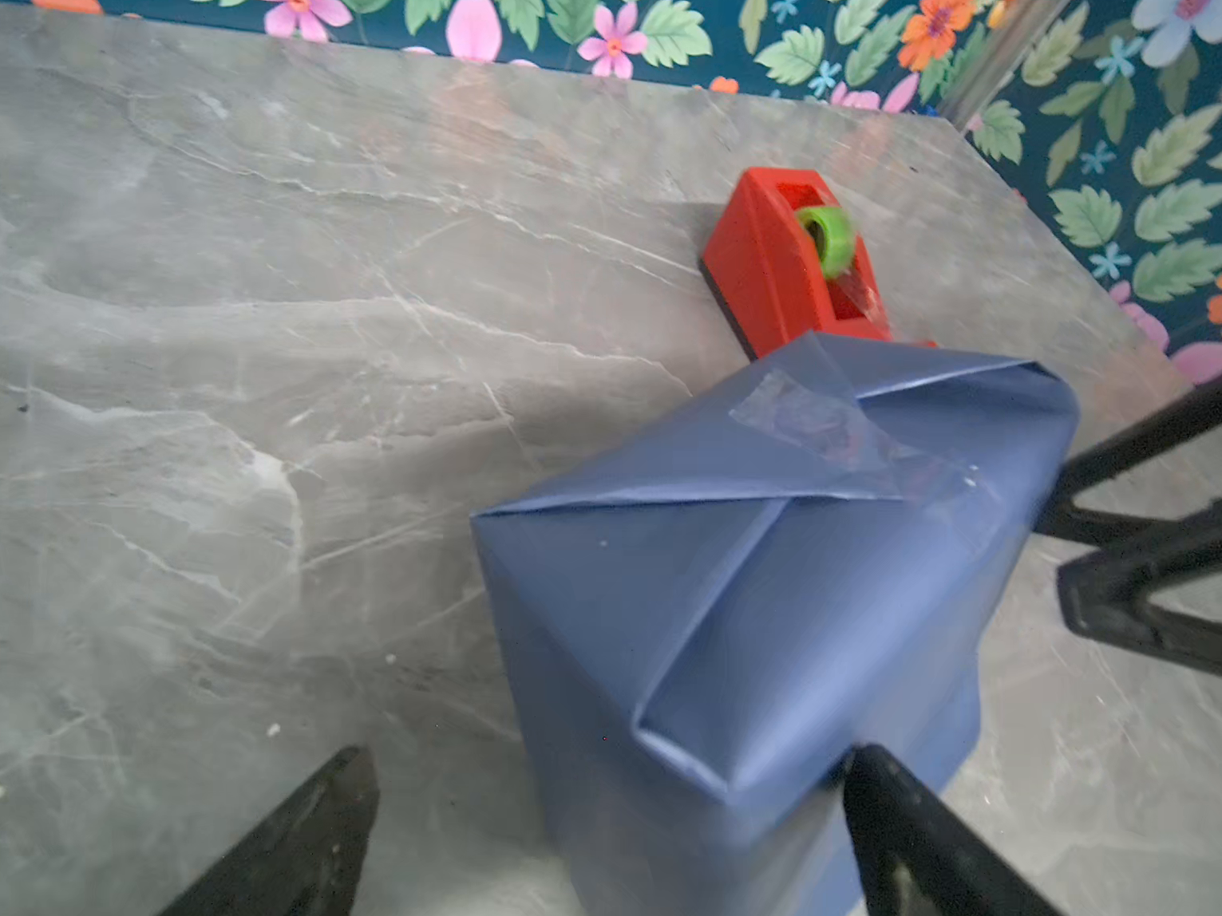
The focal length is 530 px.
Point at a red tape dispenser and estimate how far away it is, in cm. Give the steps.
Pixel: (785, 262)
Edge pixels: (711, 285), (863, 242)
Span in the image = sqrt((863 - 711)**2 + (285 - 242)**2) = 158 px
Real span ~ 9.1 cm
Depth = focal length * real span / span in the image = 530 * 9.1 / 158 = 30.5 cm
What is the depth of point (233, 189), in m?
0.286
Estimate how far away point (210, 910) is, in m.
0.062
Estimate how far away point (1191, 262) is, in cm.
52.9
